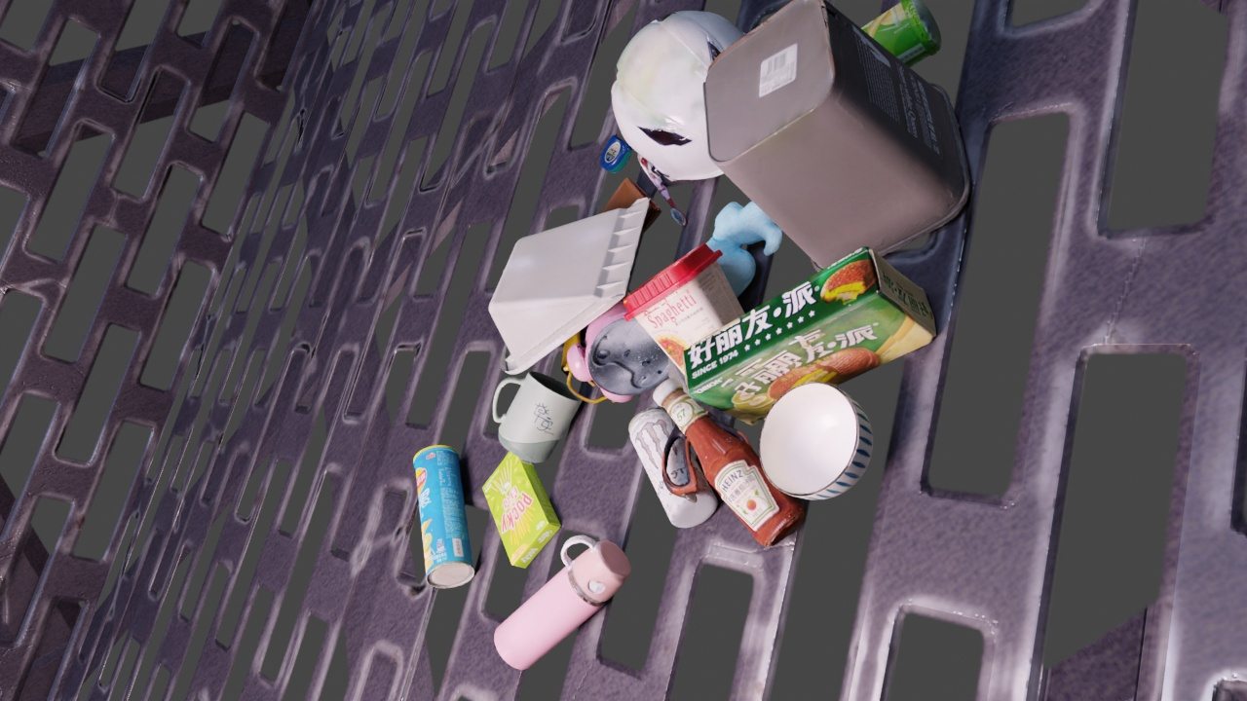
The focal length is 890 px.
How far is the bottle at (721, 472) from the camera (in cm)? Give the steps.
Edge pixels: (653, 396), (796, 526)
True span across the view ~ 20.5 cm
Span in the image = sqrt((796 - 653)**2 + (526 - 396)**2) = 193 px
Distance from the camera = focal length * true span / span in the image = 890 * 20.5 / 193 = 94.5 cm
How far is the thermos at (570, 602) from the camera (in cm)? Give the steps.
Edge pixels: (612, 542), (511, 667)
True span across the view ~ 19.6 cm
Span in the image = sqrt((612 - 511)**2 + (667 - 542)**2) = 161 px
Distance from the camera = focal length * true span / span in the image = 890 * 19.6 / 161 = 108.3 cm
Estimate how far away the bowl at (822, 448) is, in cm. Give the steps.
Edge pixels: (815, 382), (815, 500)
True span across the view ~ 11.9 cm
Span in the image = 500 - 382 = 118 px
Distance from the camera = focal length * true span / span in the image = 890 * 11.9 / 118 = 89.8 cm
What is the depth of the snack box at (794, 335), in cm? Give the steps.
Edge pixels: (692, 398), (917, 284)
True span across the view ~ 26.1 cm
Span in the image = sqrt((917 - 692)**2 + (398 - 284)**2) = 252 px
Distance from the camera = focal length * true span / span in the image = 890 * 26.1 / 252 = 92.2 cm
